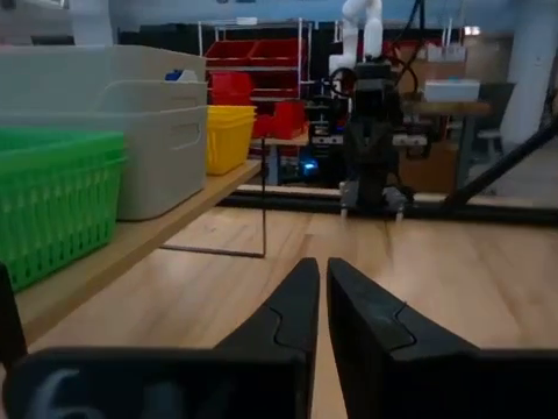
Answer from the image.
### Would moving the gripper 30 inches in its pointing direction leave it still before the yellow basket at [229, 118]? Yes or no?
No.

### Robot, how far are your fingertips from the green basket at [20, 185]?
6.2 inches.

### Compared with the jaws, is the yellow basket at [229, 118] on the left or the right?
Left.

